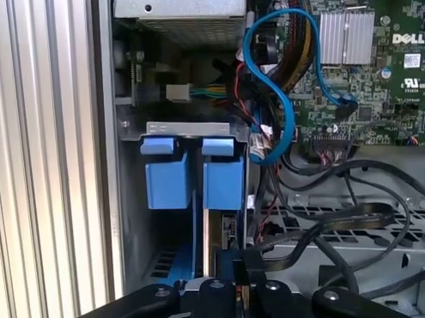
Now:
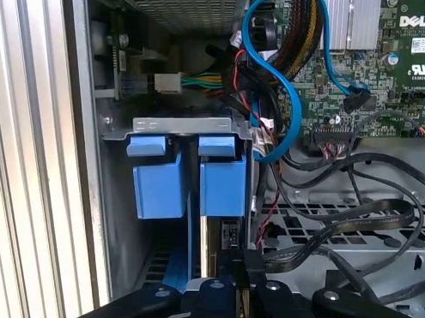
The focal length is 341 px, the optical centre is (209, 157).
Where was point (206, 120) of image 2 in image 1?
[209, 124]
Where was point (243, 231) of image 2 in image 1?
[240, 223]
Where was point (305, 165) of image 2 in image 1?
[303, 170]
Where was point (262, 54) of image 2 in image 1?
[263, 68]
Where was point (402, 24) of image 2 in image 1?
[394, 41]
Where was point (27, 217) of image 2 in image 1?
[48, 214]
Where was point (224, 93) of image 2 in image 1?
[228, 102]
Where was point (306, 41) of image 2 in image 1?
[302, 57]
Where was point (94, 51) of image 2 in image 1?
[116, 66]
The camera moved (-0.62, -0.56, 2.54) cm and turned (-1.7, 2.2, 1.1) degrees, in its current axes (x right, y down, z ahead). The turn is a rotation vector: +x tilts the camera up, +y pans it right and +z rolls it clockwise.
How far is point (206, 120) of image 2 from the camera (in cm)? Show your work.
Match in image 1: (209, 124)
Lens distortion: small
With the camera's turn undone = (209, 124) rotated by (1.7, -2.2, -1.1) degrees = (195, 114)
Disparity in x = 195 - 206 = -11 px
Pixels from centre = 195 - 209 = -14 px
Depth = (focal length × move right - pixels from centre × move ahead) / disparity = (341 × (-0.62) - (-14) × 2.54) / (-11) = (-211.42 - (-35.56)) / (-11) = -175.86 / (-11) = 16.0 cm
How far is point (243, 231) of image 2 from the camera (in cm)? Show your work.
Match in image 1: (240, 223)
Lens distortion: small
With the camera's turn undone = (240, 223) rotated by (1.7, -2.2, -1.1) degrees = (228, 212)
Disparity in y = 212 - 231 = -19 px
Pixels from centre = 212 - 157 = 55 px
Depth = (focal length × move down - pixels from centre × move ahead) / disparity = (341 × (-0.56) - 55 × 2.54) / (-19) = (-190.96 - 139.7) / (-19) = -330.66 / (-19) = 17.4 cm
